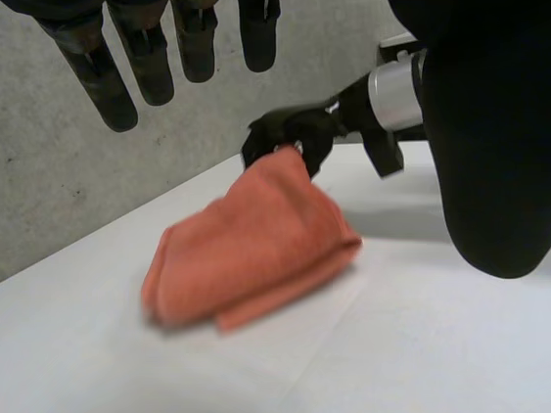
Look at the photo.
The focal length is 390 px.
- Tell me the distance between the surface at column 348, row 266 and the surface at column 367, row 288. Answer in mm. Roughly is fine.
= 44
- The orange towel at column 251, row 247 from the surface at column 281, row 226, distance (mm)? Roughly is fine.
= 35
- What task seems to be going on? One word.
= Folding
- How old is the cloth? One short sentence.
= I can't tell its age from the photo.
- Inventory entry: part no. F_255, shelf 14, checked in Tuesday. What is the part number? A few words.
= F_255
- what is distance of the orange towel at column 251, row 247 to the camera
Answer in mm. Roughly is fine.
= 371
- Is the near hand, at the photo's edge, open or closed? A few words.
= It's open.
